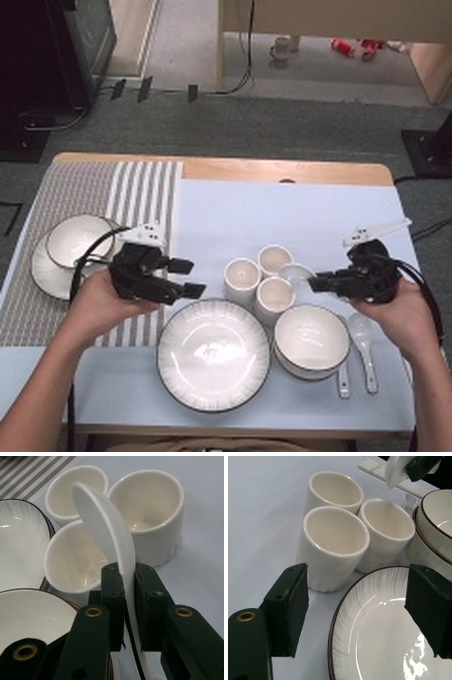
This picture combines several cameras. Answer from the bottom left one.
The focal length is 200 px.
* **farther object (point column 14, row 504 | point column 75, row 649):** point column 14, row 504
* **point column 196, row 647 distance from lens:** 0.054 metres
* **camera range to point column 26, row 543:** 0.251 metres
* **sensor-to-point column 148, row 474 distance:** 0.169 metres
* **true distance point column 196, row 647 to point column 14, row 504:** 0.265 metres
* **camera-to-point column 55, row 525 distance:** 0.270 metres
